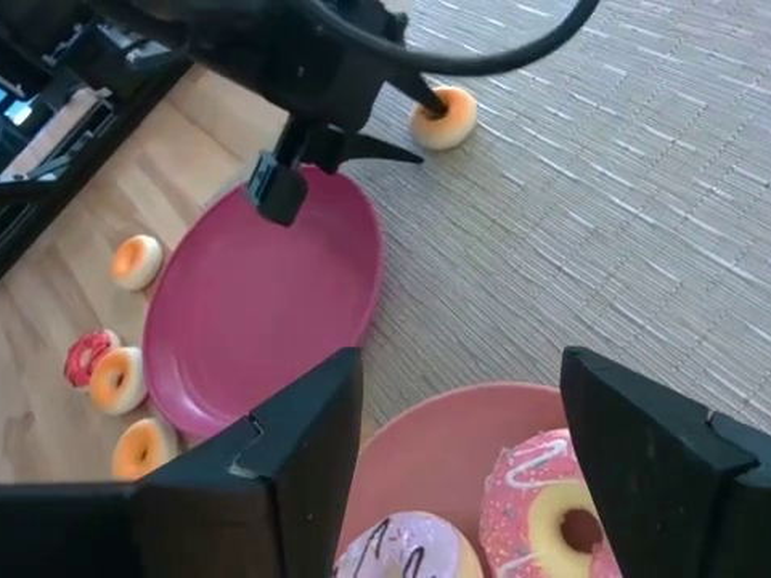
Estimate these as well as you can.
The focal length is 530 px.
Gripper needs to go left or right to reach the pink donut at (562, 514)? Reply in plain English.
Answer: To line up with the pink donut at (562, 514), the gripper must shift right.
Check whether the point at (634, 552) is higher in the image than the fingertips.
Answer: No.
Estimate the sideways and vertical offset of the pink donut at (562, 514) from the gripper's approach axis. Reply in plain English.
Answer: The alignment correction needed for the pink donut at (562, 514) in the end effector's frame is 0.047 meters right and 0.109 meters down.
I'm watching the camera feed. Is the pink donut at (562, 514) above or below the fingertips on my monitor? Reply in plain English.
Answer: The pink donut at (562, 514) appears below the fingertips in the photo.
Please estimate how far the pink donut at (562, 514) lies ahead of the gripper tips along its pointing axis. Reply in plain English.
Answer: The forward distance from the fingertips along the tool axis to the pink donut at (562, 514) is 0.076 meters.
